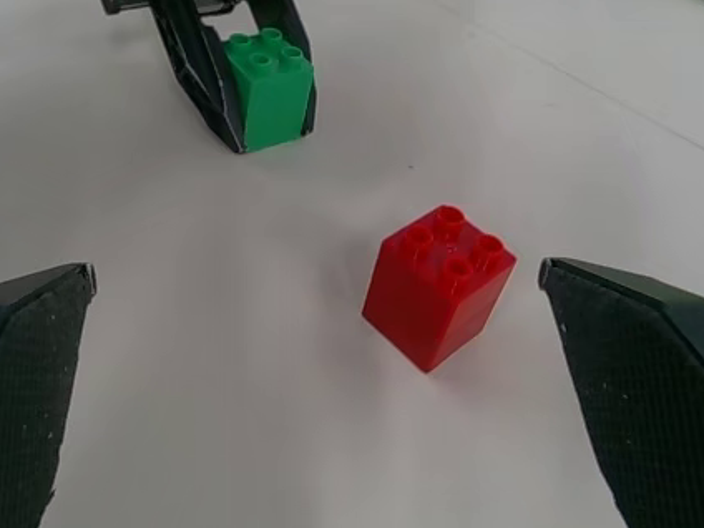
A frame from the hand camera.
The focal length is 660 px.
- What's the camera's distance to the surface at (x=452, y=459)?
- about 20.0 centimeters
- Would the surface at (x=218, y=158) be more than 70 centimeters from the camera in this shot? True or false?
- false
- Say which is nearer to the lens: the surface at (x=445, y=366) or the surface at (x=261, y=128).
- the surface at (x=445, y=366)
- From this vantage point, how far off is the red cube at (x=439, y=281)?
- about 20.2 centimeters
